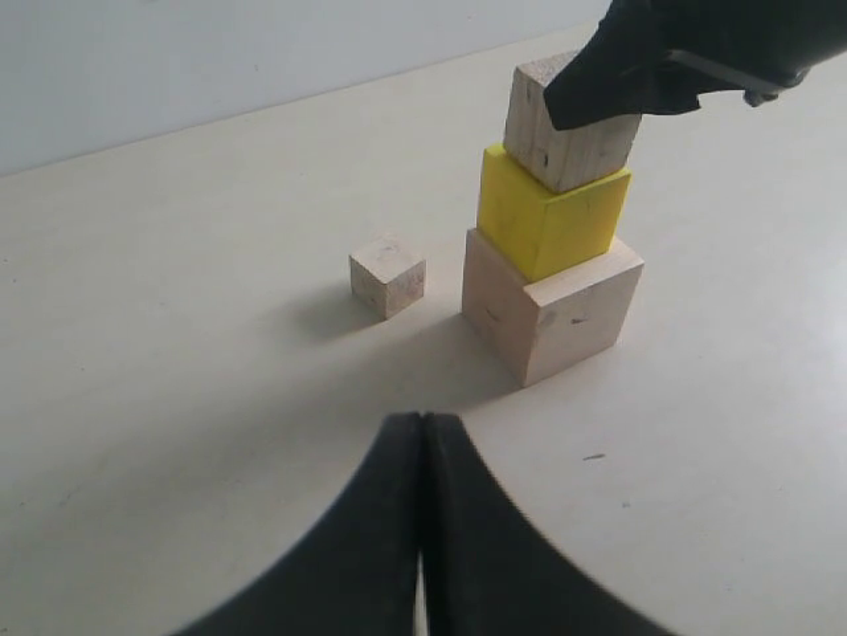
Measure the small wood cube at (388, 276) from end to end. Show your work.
Physical size ≈ 5.3 cm
Edge pixels: (368, 244), (407, 306)
Apparent size = √((407 - 368)² + (306 - 244)²) = 73 px
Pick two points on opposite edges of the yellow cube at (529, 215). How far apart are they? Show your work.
Physical size ≈ 8.2 cm
Edge pixels: (479, 205), (614, 232)
Apparent size = √((614 - 479)² + (232 - 205)²) = 138 px
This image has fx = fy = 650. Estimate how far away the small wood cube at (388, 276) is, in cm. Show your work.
Depth = focal length · physical size / apparent size = 650 · 5.3 / 73 = 47.2 cm
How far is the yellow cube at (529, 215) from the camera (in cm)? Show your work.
Depth = focal length · physical size / apparent size = 650 · 8.2 / 138 = 38.6 cm
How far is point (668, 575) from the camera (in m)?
0.348
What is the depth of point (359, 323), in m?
0.470
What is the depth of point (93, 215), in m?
0.556
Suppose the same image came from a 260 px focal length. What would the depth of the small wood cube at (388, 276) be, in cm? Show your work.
Depth = focal length · physical size / apparent size = 260 · 5.3 / 73 = 18.9 cm
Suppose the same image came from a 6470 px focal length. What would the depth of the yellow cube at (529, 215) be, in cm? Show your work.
Depth = focal length · physical size / apparent size = 6470 · 8.2 / 138 = 384.4 cm
